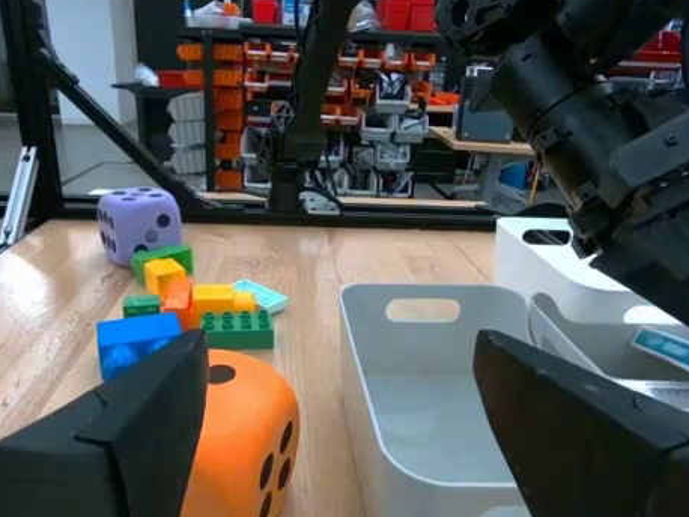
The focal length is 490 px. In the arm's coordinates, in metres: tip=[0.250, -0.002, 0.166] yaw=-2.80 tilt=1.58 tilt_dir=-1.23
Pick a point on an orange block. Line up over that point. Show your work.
Orange block: pixel (238, 490)
Spot straight below the gripper: below the image
Gap right in the image ≈ -0.033 m
Gap up in the image ≈ 0.070 m
Image right, in the arm's axes = (cos(yaw), sin(yaw)) = (cos(-2.80), sin(-2.80)) = (-0.942, -0.335)
Image up, in the arm's axes = (-sin(yaw), cos(yaw)) = (0.335, -0.942)
Move = gap right * image right + gap up * image up = -0.033 * (-0.942, -0.335) + 0.070 * (0.335, -0.942) = (0.055, -0.055) m
New position = tip + move = (0.250, -0.002) + (0.055, -0.055) = (0.305, -0.057) m
Distance to move = sqrt(0.055^2 + (-0.055)^2) = 0.078 m
Lined up before the move (within 0.02 m)? 0.078 >= 0.02, so no
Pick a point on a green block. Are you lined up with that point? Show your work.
Green block: pixel (238, 331)
Spot straight below the gripper: below the image
Gap right in the image ≈ -0.058 m
Gap up in the image ≈ 0.278 m
Image right, in the arm's axes = (cos(yaw), sin(yaw)) = (cos(-2.80), sin(-2.80)) = (-0.942, -0.335)
Image up, in the arm's axes = (-sin(yaw), cos(yaw)) = (0.335, -0.942)
Move = gap right * image right + gap up * image up = -0.058 * (-0.942, -0.335) + 0.278 * (0.335, -0.942) = (0.148, -0.242) m
New position = tip + move = (0.250, -0.002) + (0.148, -0.242) = (0.398, -0.244) m
Distance to move = sqrt(0.148^2 + (-0.242)^2) = 0.284 m
Lined up (within 0.02 m)? 0.284 >= 0.02, so no
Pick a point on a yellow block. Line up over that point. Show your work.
Yellow block: pixel (164, 269)
Spot straight below the gripper: below the image
Gap right in the image ≈ -0.138 m
Gap up in the image ≈ 0.347 m
Image right, in the arm's axes = (cos(yaw), sin(yaw)) = (cos(-2.80), sin(-2.80)) = (-0.942, -0.335)
Image up, in the arm's axes = (-sin(yaw), cos(yaw)) = (0.335, -0.942)
Move = gap right * image right + gap up * image up = -0.138 * (-0.942, -0.335) + 0.347 * (0.335, -0.942) = (0.246, -0.281) m
New position = tip + move = (0.250, -0.002) + (0.246, -0.281) = (0.496, -0.283) m
Distance to move = sqrt(0.246^2 + (-0.281)^2) = 0.373 m
Lined up before the move (within 0.02 m)? 0.373 >= 0.02, so no
